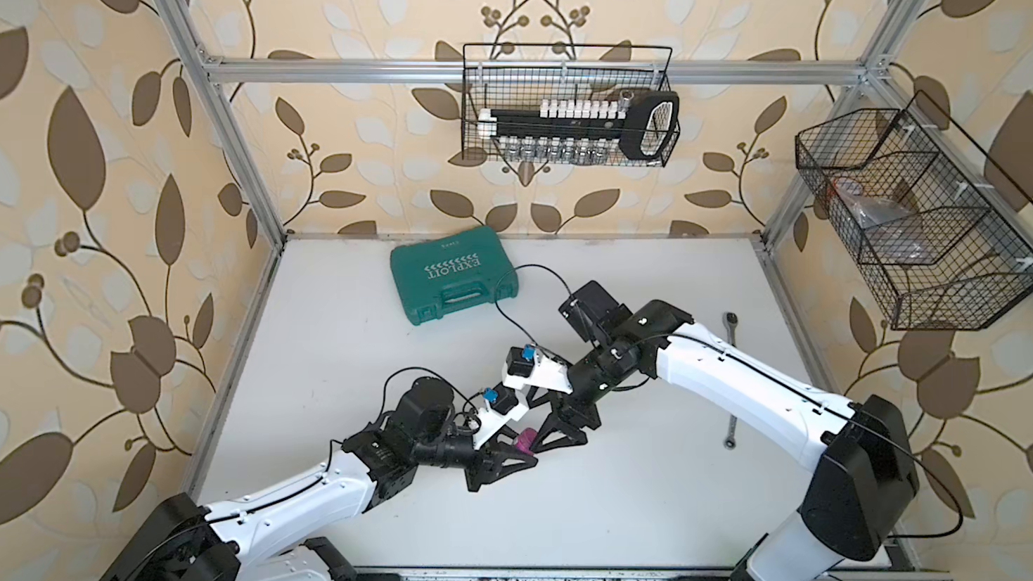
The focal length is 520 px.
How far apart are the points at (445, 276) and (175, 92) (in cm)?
58.5
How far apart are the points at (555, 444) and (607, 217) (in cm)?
66.8
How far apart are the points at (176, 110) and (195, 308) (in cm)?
35.3
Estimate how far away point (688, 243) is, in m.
1.232
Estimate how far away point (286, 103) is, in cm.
101.4
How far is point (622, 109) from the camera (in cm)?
83.0
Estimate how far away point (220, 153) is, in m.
1.059
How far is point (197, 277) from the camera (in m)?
0.957
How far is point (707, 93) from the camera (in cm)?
99.4
